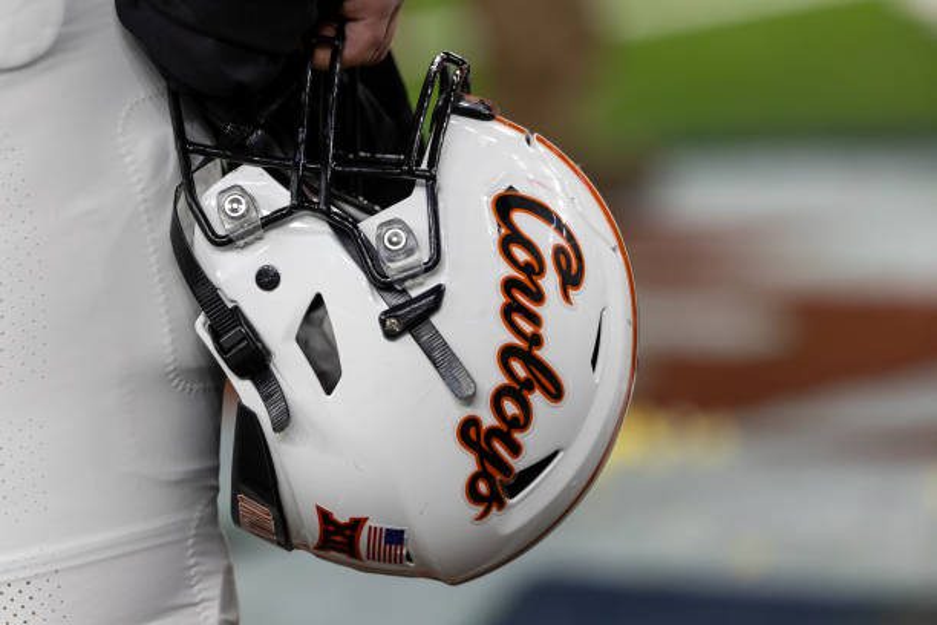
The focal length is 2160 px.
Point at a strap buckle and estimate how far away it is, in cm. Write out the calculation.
Pixel: (241, 348)
Opposite edges: (230, 308), (254, 374)
Apparent span = √((254 - 230)² + (374 - 308)²) = 70 px
Real span ≈ 4.0 cm
Depth = focal length × real span / apparent span = 2160 × 4.0 / 70 = 123.4 cm
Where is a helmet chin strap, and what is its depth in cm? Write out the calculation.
Pixel: (228, 328)
Opposite edges: (173, 202), (284, 429)
Apparent span = √((284 - 173)² + (429 - 202)²) = 253 px
Real span ≈ 14.2 cm
Depth = focal length × real span / apparent span = 2160 × 14.2 / 253 = 121.2 cm
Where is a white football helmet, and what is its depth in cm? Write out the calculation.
Pixel: (414, 336)
Opposite edges: (336, 46), (478, 575)
Apparent span = √((478 - 336)² + (575 - 46)²) = 548 px
Real span ≈ 31.2 cm
Depth = focal length × real span / apparent span = 2160 × 31.2 / 548 = 123.0 cm
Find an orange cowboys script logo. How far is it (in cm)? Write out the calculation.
Pixel: (518, 348)
Opposite edges: (487, 517), (542, 204)
Apparent span = √((542 - 487)² + (517 - 204)²) = 318 px
Real span ≈ 18.2 cm
Depth = focal length × real span / apparent span = 2160 × 18.2 / 318 = 123.6 cm
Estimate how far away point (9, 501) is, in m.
1.21
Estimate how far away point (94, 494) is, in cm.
121.8
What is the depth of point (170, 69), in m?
1.22
